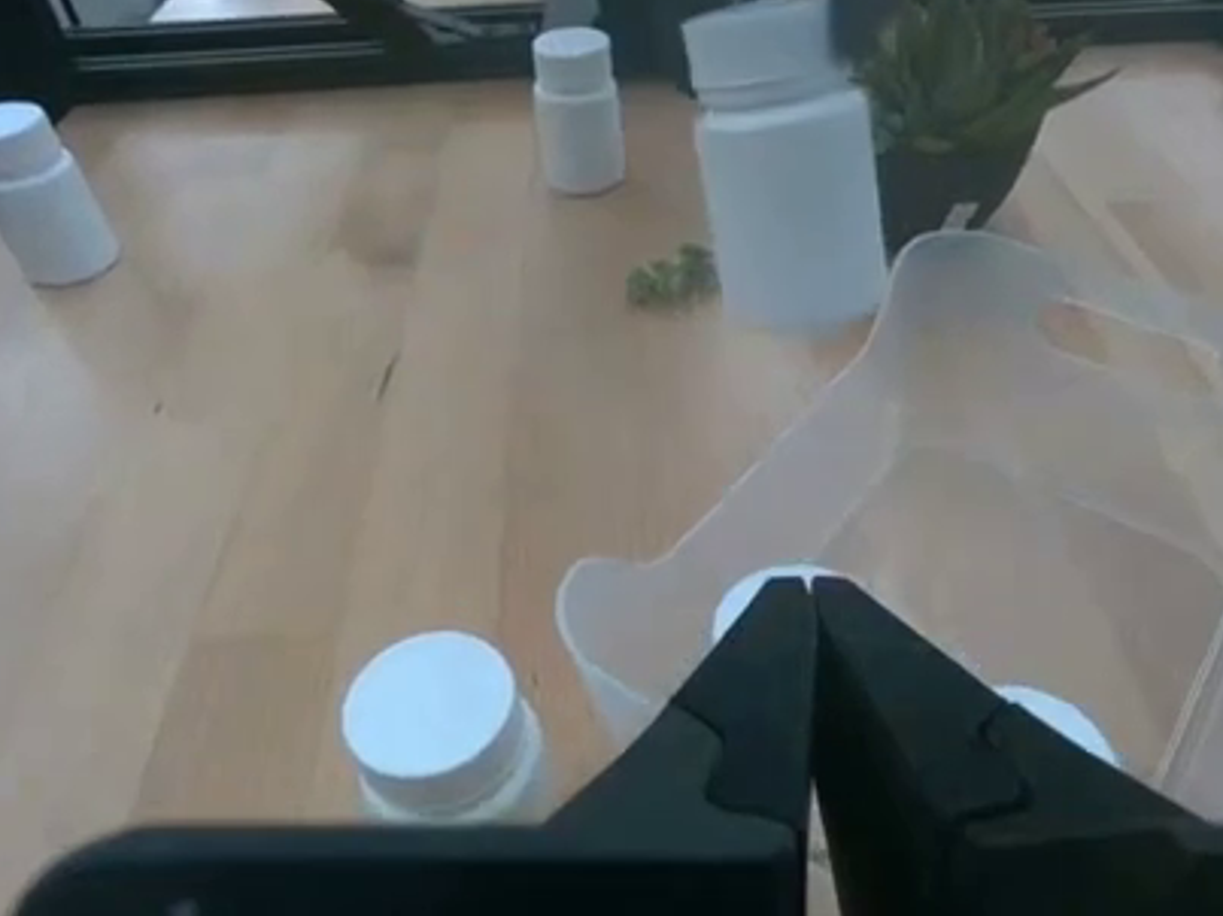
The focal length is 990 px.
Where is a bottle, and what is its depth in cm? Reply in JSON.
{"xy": [787, 156], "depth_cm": 21.5}
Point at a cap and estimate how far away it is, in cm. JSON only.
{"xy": [435, 714], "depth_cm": 20.5}
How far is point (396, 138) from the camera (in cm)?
54.7
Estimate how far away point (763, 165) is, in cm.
21.7
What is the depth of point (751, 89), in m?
0.212
